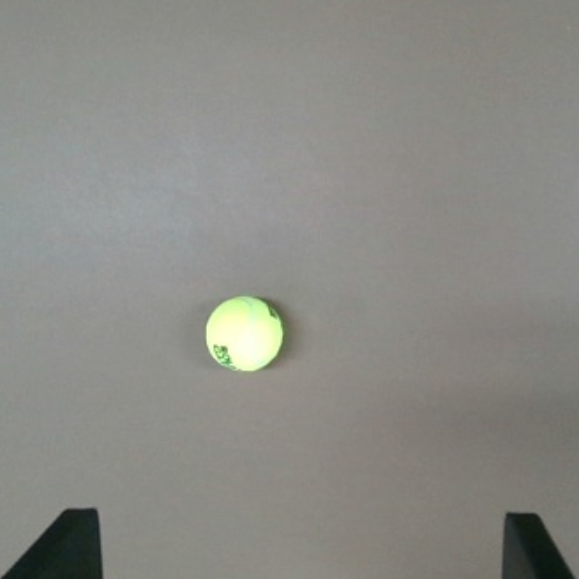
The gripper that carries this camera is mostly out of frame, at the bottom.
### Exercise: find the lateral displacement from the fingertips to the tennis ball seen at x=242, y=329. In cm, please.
7.8 left

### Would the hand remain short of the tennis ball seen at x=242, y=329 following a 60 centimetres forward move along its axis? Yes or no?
No.

